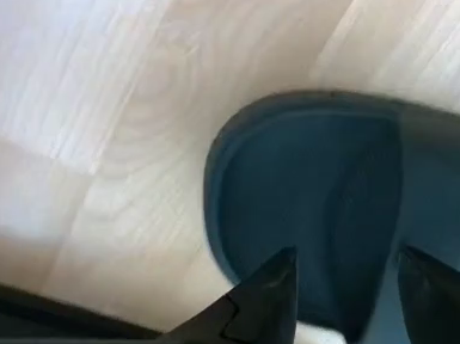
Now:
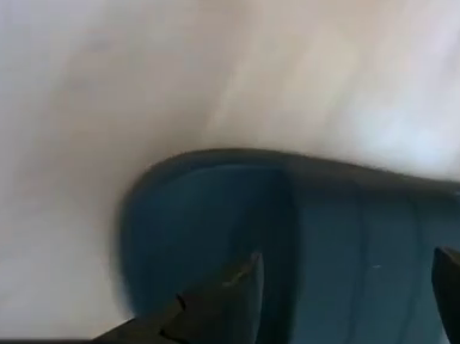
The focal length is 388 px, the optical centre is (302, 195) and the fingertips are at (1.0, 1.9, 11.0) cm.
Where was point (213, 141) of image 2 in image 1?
[321, 80]
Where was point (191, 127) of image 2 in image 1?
[299, 60]
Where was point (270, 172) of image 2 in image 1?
[382, 124]
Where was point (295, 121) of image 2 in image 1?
[420, 65]
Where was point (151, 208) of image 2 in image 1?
[245, 149]
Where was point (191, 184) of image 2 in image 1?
[289, 126]
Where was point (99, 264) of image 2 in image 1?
[195, 202]
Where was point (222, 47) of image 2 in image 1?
out of view
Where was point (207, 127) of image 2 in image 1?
[317, 62]
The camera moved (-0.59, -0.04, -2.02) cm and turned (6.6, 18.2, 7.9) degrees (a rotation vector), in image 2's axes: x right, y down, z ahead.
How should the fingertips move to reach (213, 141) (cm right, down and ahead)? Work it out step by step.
In image 1: (321, 80)
Lens distortion: small
Without the rotation = (321, 80) rotated by (-6.6, -18.2, -7.9) degrees = (183, 131)
Parallax in x = 183 - 213 = -30 px
Pixels from centre = 183 - 302 = -119 px
Depth = (focal length * move right - pixels from centre * move ahead) / parallax = (388 * (-0.59) - (-119) * (-2.02)) / (-30) = (-228.92 - 240.38) / (-30) = -469.3 / (-30) = 15.6 cm
Right of the camera = (x - centre x) * depth / focal length = (213 - 302) * 15.6 / 388 = -3.6 cm
Down from the camera = (y - centre y) * depth / focal length = (141 - 195) * 15.6 / 388 = -2.2 cm
From the fingertips = (right, down, depth) - fingertips = (-3.6, -2.2, 15.6) - (1.0, 1.9, 11.0) = (-4.6, -4.1, 4.6) cm
Would closing now pinch that exact spot? no
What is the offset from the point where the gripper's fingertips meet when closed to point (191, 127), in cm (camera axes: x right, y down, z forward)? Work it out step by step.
In image 1: (299, 60)
Lens distortion: small
Without the rotation = (299, 60) rotated by (-6.6, -18.2, -7.9) degrees = (157, 112)
Parallax in x = 157 - 191 = -34 px
Pixels from centre = 157 - 302 = -145 px
Depth = (focal length * move right - pixels from centre * move ahead) / parallax = (388 * (-0.59) - (-145) * (-2.02)) / (-34) = (-228.92 - 292.9) / (-34) = -521.82 / (-34) = 15.3 cm
Right of the camera = (x - centre x) * depth / focal length = (191 - 302) * 15.3 / 388 = -4.4 cm
Down from the camera = (y - centre y) * depth / focal length = (127 - 195) * 15.3 / 388 = -2.7 cm
From the fingertips = (right, down, depth) - fingertips = (-4.4, -2.7, 15.3) - (1.0, 1.9, 11.0) = (-5.4, -4.6, 4.3) cm
Would closing now pinch that exact spot? no
